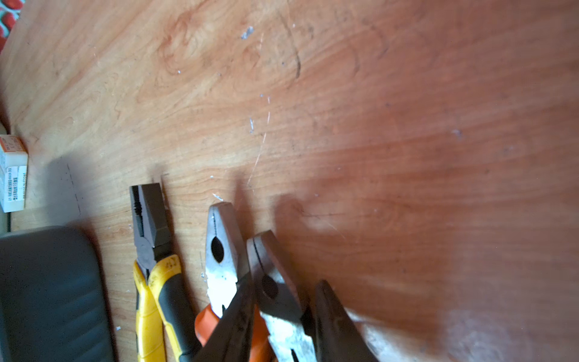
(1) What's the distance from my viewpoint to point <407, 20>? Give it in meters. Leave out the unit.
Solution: 0.074
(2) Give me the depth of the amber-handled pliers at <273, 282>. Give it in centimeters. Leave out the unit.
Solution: 9.1
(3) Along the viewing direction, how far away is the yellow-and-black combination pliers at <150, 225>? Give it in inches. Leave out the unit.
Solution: 5.4
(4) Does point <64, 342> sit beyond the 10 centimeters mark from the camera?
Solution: yes
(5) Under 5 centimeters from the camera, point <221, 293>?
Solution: no
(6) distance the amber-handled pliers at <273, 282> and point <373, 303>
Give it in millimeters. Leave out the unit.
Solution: 45
